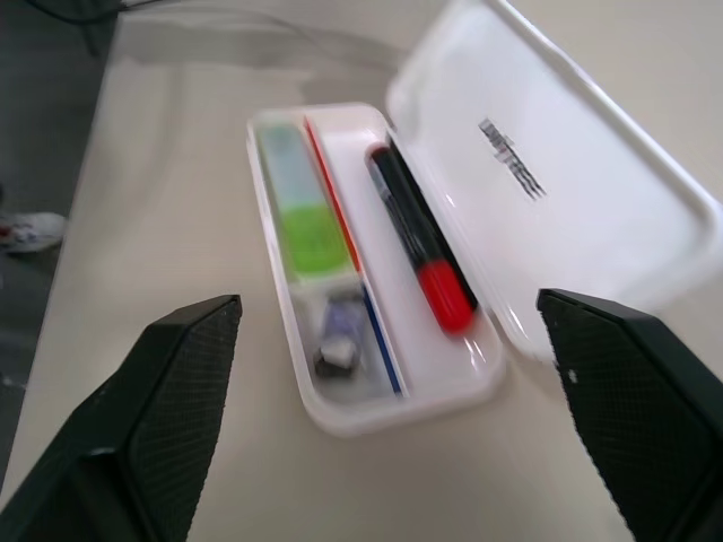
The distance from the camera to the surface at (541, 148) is 0.208 meters.
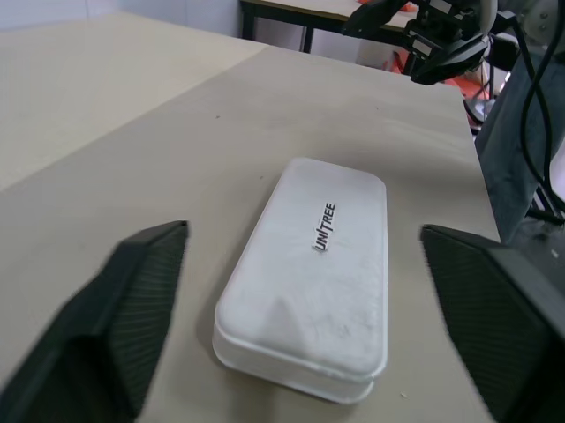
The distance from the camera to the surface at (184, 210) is 0.248 meters.
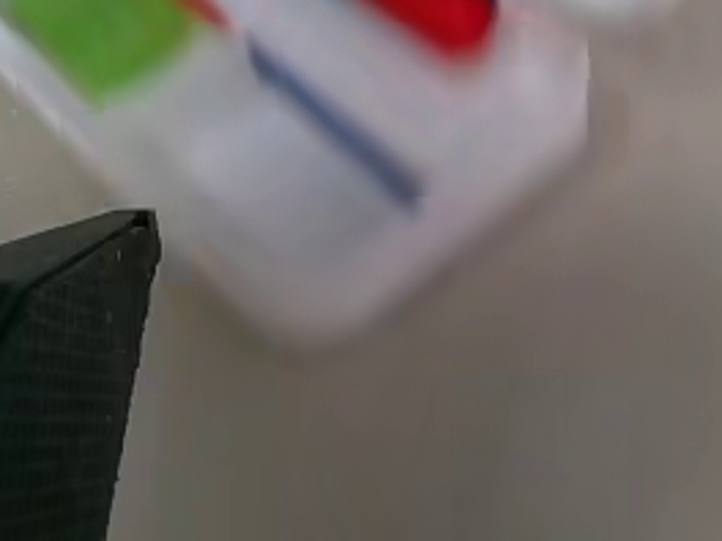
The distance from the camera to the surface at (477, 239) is 0.227 meters.
